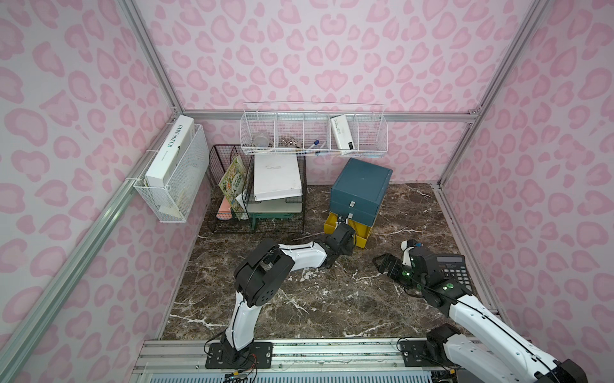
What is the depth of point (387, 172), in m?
0.952
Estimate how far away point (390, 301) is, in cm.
85.7
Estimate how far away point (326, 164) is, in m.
1.175
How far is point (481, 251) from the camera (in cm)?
100.5
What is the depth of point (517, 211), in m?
0.830
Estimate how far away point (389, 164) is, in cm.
117.9
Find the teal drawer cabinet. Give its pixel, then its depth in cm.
(363, 185), 91.5 cm
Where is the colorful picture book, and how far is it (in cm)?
(233, 185), 101.0 cm
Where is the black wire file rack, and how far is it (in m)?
(253, 193), 0.864 m
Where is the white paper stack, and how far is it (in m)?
(279, 177), 0.911 m
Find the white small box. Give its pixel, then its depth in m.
(344, 139), 0.939 m
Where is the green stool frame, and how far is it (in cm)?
(253, 216), 97.7 cm
